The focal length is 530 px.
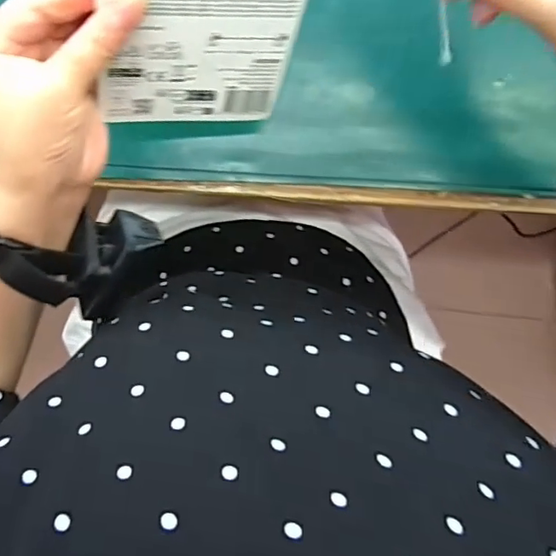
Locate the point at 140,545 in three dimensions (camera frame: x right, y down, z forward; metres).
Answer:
(-0.053, 0.095, 0.209)

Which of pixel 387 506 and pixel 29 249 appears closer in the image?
pixel 387 506

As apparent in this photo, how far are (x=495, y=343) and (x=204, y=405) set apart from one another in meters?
0.515

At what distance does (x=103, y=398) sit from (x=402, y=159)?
0.239 metres

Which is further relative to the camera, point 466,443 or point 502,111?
point 502,111

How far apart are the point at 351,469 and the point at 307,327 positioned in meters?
0.094

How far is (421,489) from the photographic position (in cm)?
25.6

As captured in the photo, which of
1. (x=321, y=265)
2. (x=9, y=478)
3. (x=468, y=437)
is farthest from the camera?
(x=321, y=265)

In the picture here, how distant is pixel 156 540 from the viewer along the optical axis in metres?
0.210

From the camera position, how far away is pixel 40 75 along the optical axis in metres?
0.219

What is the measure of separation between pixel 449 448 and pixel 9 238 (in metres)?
0.234

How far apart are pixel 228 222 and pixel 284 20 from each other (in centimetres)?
24.1

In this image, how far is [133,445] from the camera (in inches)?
9.47

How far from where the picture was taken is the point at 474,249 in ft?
2.326

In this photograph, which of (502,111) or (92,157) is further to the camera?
(502,111)

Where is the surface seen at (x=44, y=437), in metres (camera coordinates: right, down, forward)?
(-0.109, 0.073, 0.247)

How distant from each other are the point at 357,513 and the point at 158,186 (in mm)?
225

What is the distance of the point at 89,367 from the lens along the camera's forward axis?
276mm

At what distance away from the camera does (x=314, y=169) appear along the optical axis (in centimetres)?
36.4

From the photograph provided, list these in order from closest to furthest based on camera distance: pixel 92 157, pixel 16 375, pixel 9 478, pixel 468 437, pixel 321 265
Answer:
1. pixel 9 478
2. pixel 92 157
3. pixel 468 437
4. pixel 16 375
5. pixel 321 265

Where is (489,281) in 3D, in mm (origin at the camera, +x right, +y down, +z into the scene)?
(235, -6, 692)

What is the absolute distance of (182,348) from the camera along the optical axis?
0.283 meters

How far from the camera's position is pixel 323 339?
31.7cm
